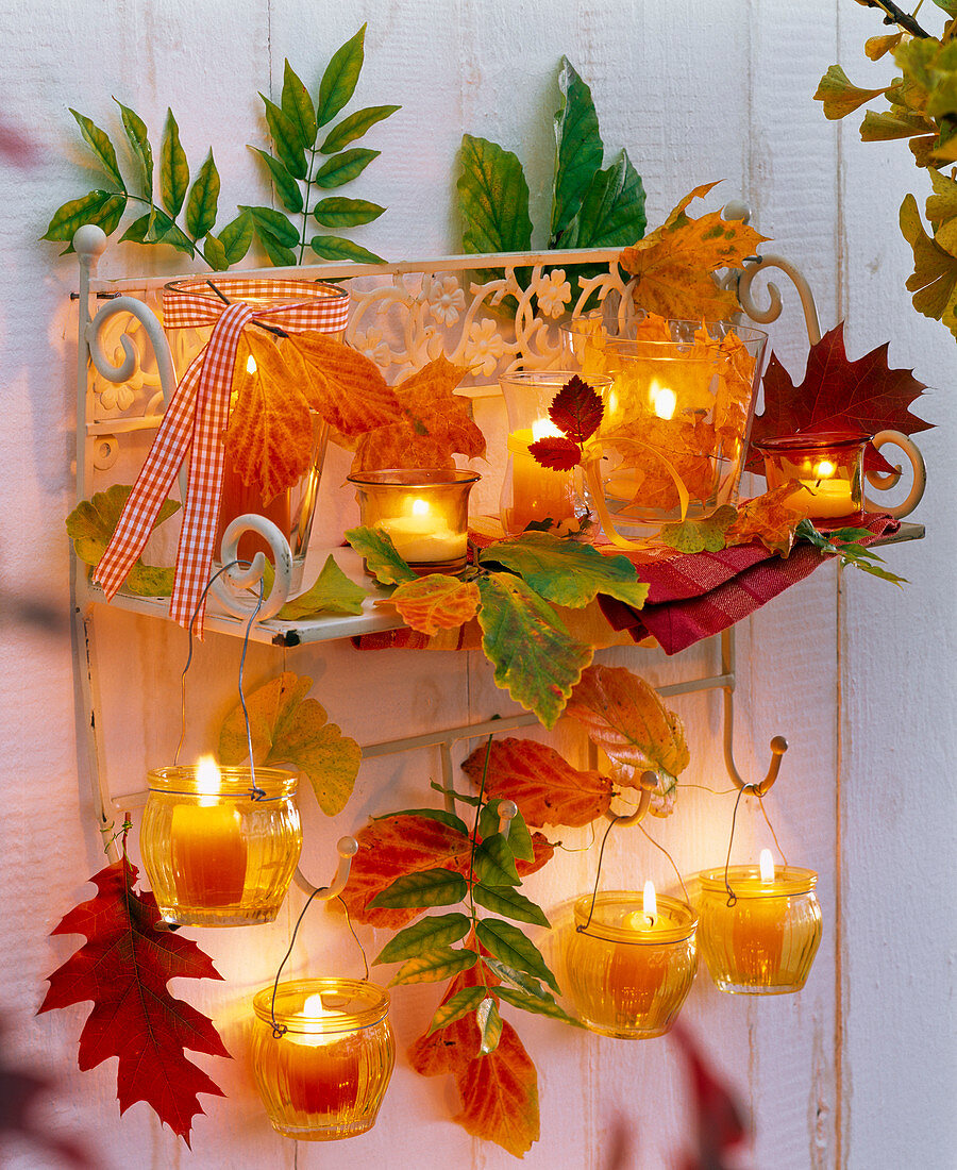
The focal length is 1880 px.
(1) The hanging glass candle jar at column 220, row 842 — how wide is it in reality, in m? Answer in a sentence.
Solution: The physical width of the hanging glass candle jar at column 220, row 842 comes out to 0.077 m.
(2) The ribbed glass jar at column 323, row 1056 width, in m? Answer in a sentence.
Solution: From the image, the width of the ribbed glass jar at column 323, row 1056 is estimated at 0.076 m.
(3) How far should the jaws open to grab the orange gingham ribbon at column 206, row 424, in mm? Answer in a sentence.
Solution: From the image, the width of the orange gingham ribbon at column 206, row 424 is estimated at 28 mm.
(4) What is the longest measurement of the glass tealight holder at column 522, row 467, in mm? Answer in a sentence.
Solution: Lengthwise, the glass tealight holder at column 522, row 467 comes in at around 82 mm.
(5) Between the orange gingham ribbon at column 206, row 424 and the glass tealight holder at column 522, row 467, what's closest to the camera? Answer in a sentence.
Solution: Checking the orange gingham ribbon at column 206, row 424 against the glass tealight holder at column 522, row 467, the one with less depth is the orange gingham ribbon.
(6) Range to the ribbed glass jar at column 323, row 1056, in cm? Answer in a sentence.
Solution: Seen from the camera, the ribbed glass jar at column 323, row 1056 lies at a depth of 99.2 cm.
